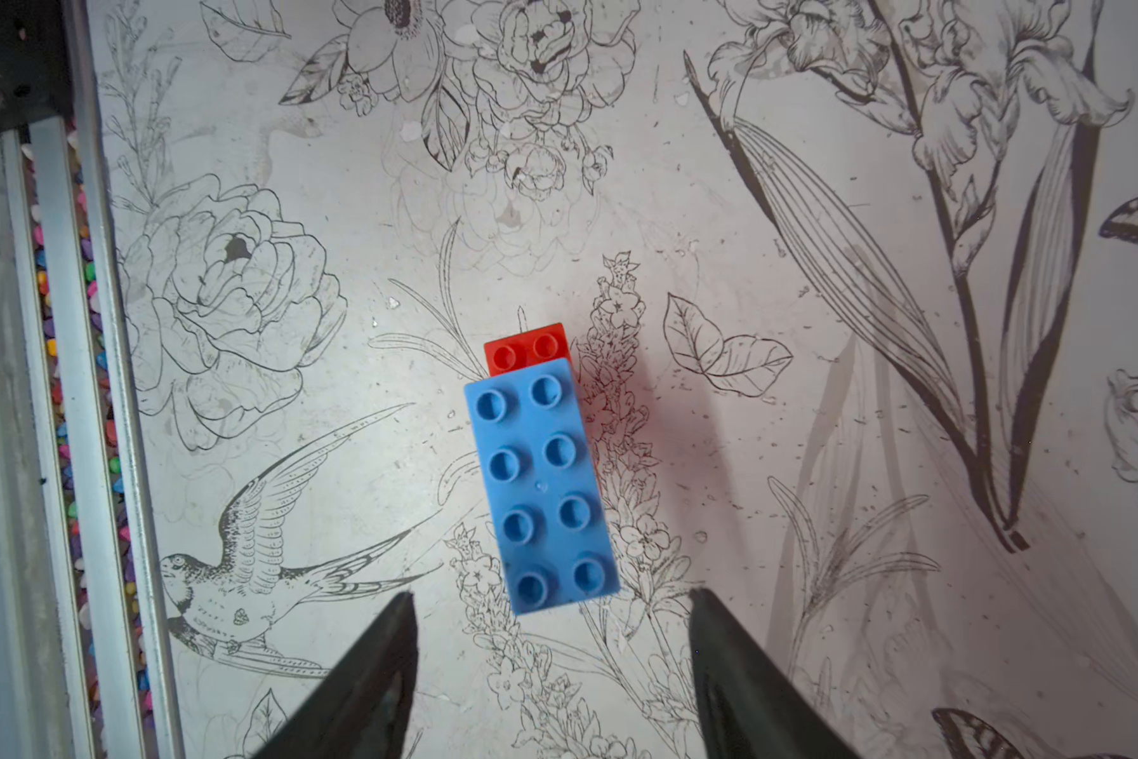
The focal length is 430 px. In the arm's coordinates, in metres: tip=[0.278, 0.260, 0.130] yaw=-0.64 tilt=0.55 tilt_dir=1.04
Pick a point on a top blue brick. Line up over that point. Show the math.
Top blue brick: pixel (539, 477)
Going straight down, the gripper lands at: (560, 576)
Gap right in the image ≈ -0.006 m
Gap up in the image ≈ 0.024 m
Image right, in the arm's axes = (cos(yaw), sin(yaw)) = (cos(-0.64), sin(-0.64)) = (0.802, -0.597)
Image up, in the arm's axes = (-sin(yaw), cos(yaw)) = (0.597, 0.802)
Move = gap right × image right + gap up × image up = -0.006 × (0.802, -0.597) + 0.024 × (0.597, 0.802) = (0.010, 0.023) m
New position = tip + move = (0.278, 0.260) + (0.010, 0.023) = (0.288, 0.283) m
Length of the move = √(0.010² + 0.023²) = 0.025 m
Already lined up (within 0.02 m)? 0.025 ≥ 0.02, so no
